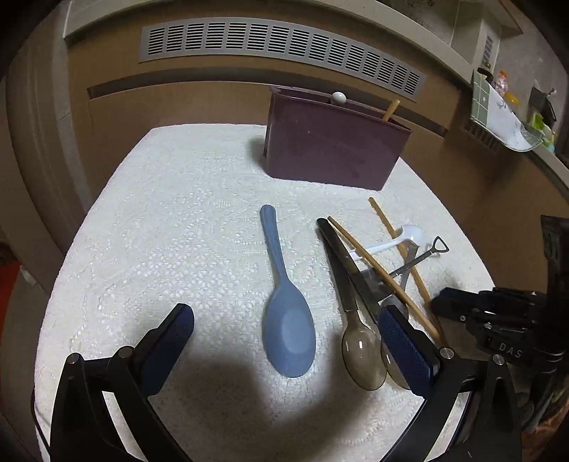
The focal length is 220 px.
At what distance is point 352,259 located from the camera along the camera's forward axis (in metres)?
0.19

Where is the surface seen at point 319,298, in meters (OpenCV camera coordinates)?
(0.026, 0.045, 0.163)

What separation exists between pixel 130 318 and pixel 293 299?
117 mm

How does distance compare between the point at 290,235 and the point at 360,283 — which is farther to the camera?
the point at 290,235

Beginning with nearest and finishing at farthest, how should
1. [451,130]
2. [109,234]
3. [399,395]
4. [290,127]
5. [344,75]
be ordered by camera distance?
1. [399,395]
2. [109,234]
3. [290,127]
4. [344,75]
5. [451,130]

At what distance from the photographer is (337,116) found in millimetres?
209

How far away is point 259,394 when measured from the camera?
107 millimetres

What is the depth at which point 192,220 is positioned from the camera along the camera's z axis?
0.19 m

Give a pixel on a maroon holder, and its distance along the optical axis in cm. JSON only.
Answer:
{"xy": [330, 149], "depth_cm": 24.2}

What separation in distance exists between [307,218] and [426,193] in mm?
282

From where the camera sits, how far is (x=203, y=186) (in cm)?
23.0

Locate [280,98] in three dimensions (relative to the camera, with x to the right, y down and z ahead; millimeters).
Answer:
(-4, -147, 194)

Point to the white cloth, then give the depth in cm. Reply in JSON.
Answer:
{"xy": [177, 231], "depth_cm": 18.1}

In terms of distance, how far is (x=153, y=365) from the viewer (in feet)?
0.21

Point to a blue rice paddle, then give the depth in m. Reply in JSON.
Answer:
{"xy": [286, 313], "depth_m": 0.132}

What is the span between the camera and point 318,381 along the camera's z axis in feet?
0.39

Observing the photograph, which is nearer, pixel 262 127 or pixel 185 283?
pixel 185 283

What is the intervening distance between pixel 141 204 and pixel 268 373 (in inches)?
7.88

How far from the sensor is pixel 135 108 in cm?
30.1

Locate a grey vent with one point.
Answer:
[284, 46]

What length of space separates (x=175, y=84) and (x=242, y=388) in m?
0.46
